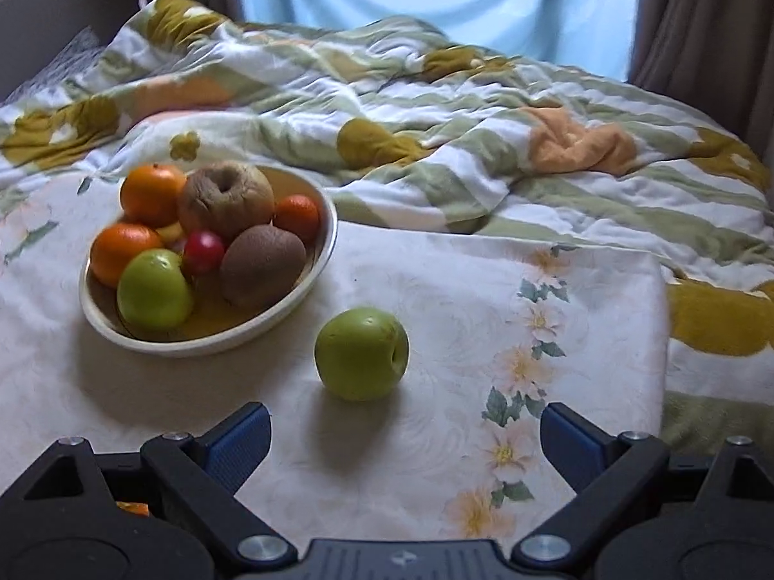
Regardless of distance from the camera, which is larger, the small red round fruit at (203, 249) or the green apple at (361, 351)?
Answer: The green apple.
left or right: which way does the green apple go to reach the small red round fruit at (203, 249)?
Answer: Left.
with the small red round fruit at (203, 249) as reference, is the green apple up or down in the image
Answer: Down.
